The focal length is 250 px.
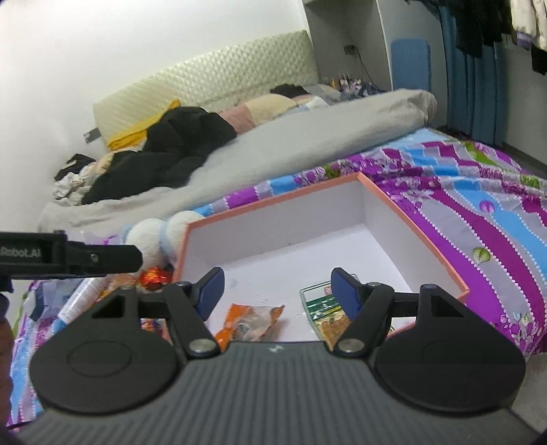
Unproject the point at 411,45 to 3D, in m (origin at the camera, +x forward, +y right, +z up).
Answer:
(1.237, 0.895, 1.112)

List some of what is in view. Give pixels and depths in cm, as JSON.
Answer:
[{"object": "orange snack packet", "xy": [253, 322], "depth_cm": 32.7}, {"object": "green-labelled snack packet", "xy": [321, 308], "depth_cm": 36.1}, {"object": "pink-rimmed white box", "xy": [425, 242], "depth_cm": 27.4}]

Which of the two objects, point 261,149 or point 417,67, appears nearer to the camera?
point 261,149

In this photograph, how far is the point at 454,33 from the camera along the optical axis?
135.6 centimetres

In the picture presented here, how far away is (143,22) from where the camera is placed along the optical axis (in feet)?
4.421

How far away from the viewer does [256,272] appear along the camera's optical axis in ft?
1.536

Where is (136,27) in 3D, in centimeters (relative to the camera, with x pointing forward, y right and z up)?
(135.2, -109.5, 144.8)

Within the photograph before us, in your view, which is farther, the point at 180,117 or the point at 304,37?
the point at 304,37

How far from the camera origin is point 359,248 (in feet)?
1.472

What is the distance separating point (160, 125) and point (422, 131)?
1.023 meters

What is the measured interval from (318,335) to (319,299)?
0.061 metres

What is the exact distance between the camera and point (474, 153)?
590 mm

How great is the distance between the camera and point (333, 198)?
46.2 centimetres

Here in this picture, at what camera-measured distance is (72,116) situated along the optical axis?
151.6cm

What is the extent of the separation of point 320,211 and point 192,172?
1.731 ft

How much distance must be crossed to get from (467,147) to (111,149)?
207.9 centimetres

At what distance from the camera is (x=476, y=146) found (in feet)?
2.004
